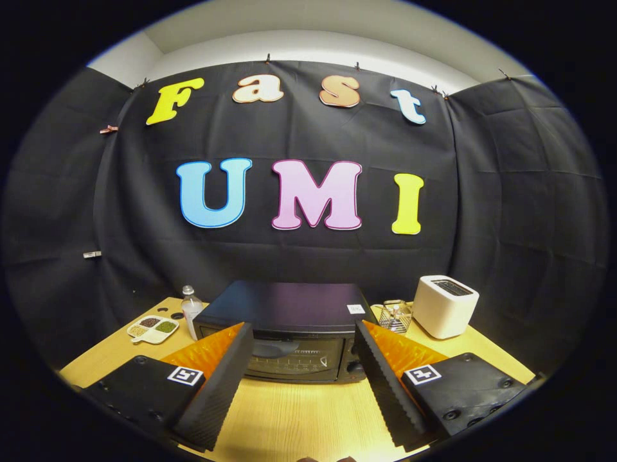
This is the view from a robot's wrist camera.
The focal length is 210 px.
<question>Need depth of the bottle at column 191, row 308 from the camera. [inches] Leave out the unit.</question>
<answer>16.2</answer>
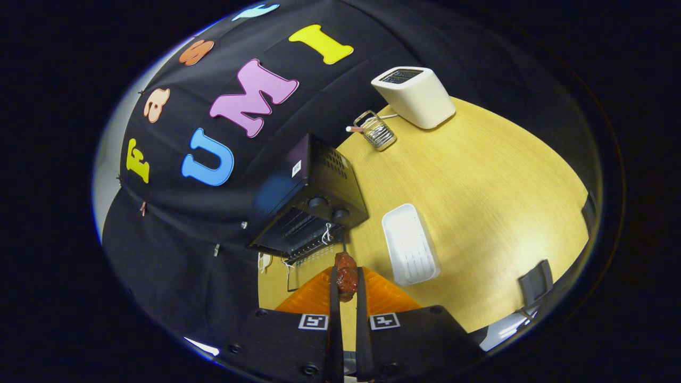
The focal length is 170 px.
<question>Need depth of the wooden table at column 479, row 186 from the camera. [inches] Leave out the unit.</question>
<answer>9.7</answer>
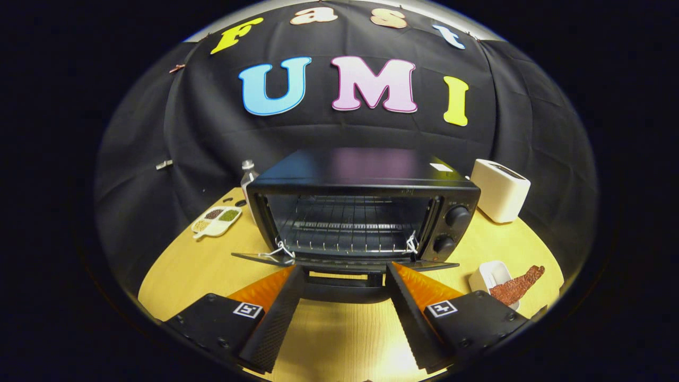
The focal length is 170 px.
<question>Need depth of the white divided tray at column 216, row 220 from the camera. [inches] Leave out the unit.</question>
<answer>15.1</answer>
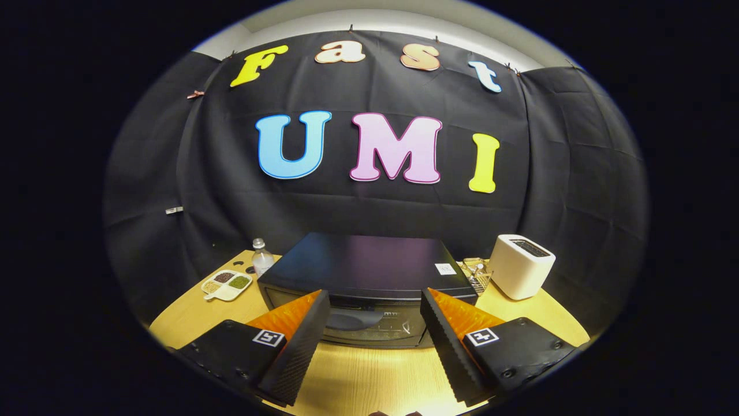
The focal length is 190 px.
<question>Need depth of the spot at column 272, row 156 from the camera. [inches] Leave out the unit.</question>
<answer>26.9</answer>
